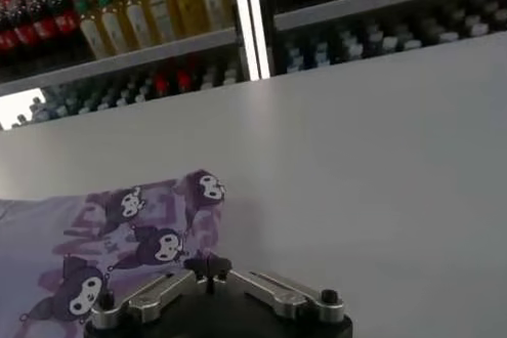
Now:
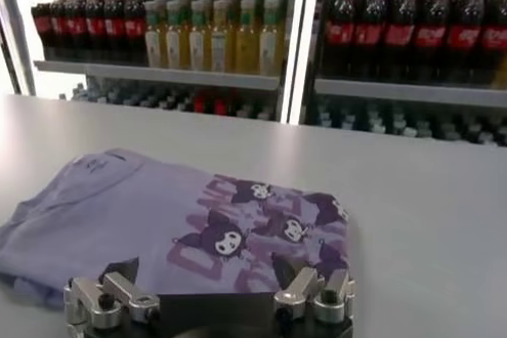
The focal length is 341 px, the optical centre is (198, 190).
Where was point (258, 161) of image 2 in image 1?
[229, 136]
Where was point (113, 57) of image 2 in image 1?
[56, 61]
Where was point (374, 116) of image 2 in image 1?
[346, 36]
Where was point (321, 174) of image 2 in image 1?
[304, 131]
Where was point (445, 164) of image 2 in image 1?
[444, 73]
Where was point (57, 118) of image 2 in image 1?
[3, 153]
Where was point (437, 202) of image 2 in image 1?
[450, 124]
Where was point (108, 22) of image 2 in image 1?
[37, 25]
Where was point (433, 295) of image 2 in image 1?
[482, 254]
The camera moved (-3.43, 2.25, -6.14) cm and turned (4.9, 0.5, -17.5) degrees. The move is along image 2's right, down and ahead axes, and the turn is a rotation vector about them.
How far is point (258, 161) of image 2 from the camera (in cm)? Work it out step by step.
Same point in image 1: (229, 136)
Lens distortion: small
With the camera's turn undone = (229, 136) rotated by (-4.9, -0.5, 17.5) degrees = (236, 176)
Shift in x = 236 − 258 = -22 px
Pixels from centre = 236 − 198 = 38 px
Depth = (focal length × move right − pixels from centre × move ahead) ÷ shift = (341 × (-3.43) − 38 × (-6.14)) ÷ (-22) = (-1169.63 − (-233.32)) ÷ (-22) = -936.31 ÷ (-22) = 42.6 cm
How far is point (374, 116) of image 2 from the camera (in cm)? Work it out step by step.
Same point in image 1: (346, 36)
Lens distortion: small
With the camera's turn undone = (346, 36) rotated by (-4.9, -0.5, 17.5) degrees = (372, 119)
Shift in y = 119 − 116 = 3 px, too small to triangulate
Depth by eye ≈ 106.8 cm
